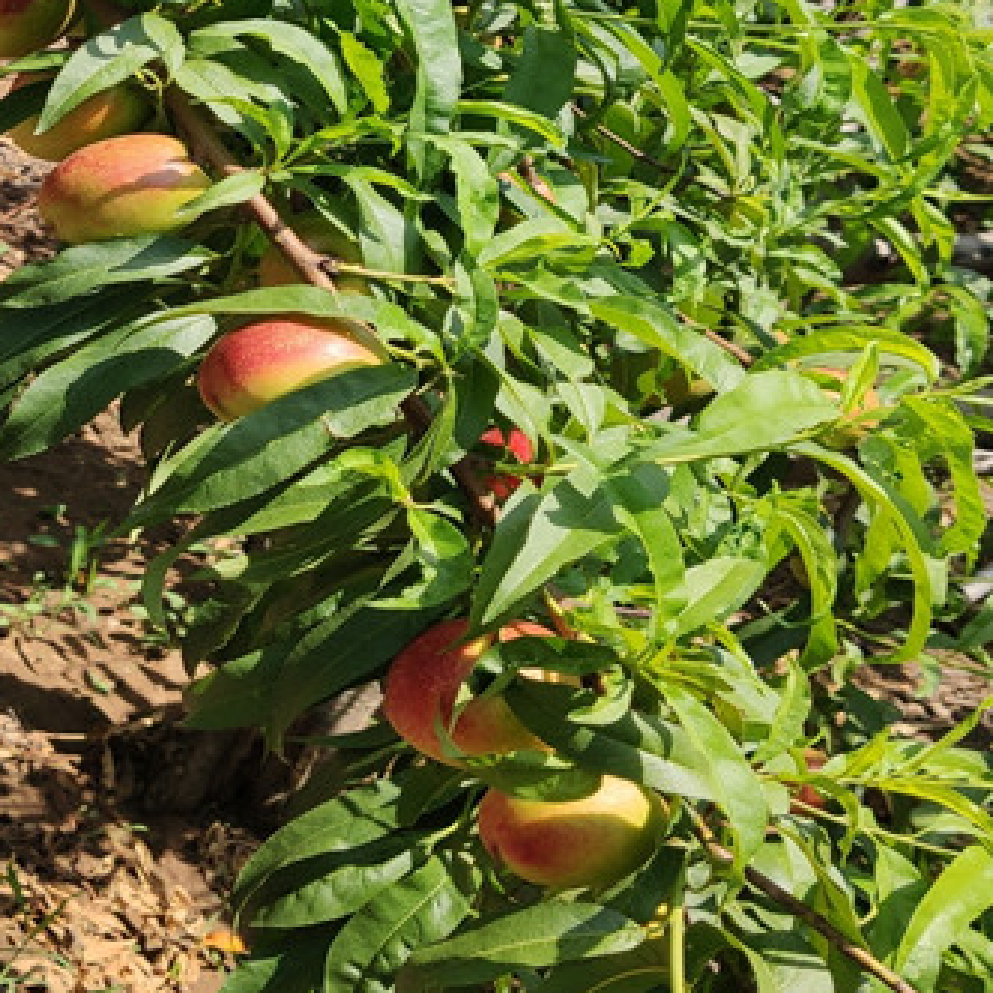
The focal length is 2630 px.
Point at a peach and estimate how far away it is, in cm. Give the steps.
Pixel: (575, 832)
Edge pixels: (480, 841), (668, 824)
Size in the image = sqrt((668 - 480)^2 + (841 - 824)^2) = 189 px
Actual size ≈ 6.1 cm
Depth = focal length * actual size / size in the image = 2630 * 6.1 / 189 = 84.9 cm
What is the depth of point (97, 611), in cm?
178.7
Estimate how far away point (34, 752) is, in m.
1.629
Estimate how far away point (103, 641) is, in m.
1.759
